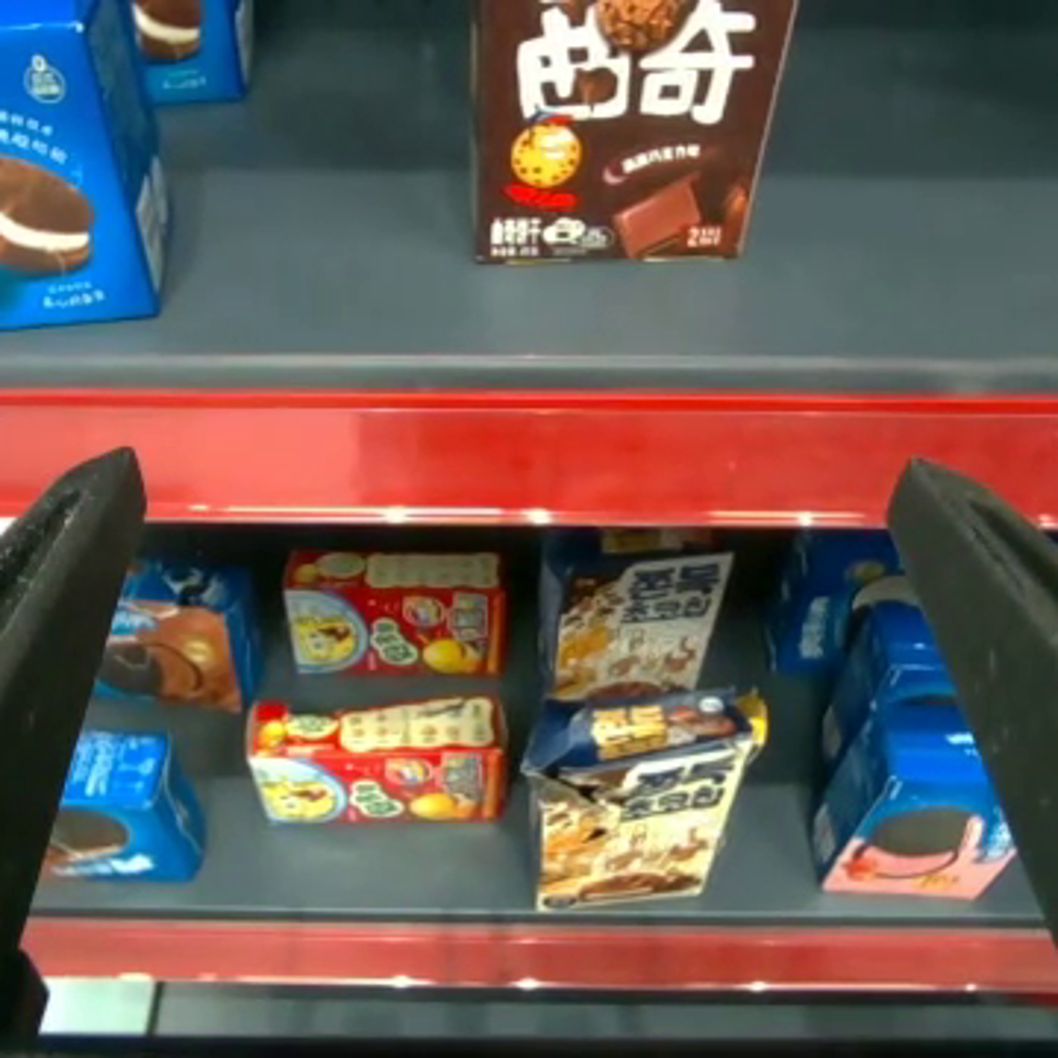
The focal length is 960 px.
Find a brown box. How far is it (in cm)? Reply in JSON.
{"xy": [627, 86], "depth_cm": 28.8}
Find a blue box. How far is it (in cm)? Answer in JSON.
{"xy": [130, 821], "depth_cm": 56.0}
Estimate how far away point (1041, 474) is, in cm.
29.3
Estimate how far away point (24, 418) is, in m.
0.292
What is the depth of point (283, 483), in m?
0.304
